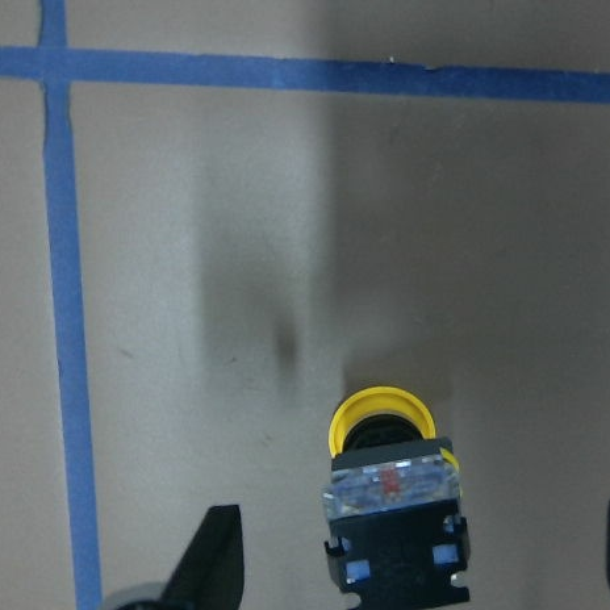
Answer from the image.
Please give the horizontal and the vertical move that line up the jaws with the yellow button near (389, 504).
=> Left: 8 mm and up: 5 mm
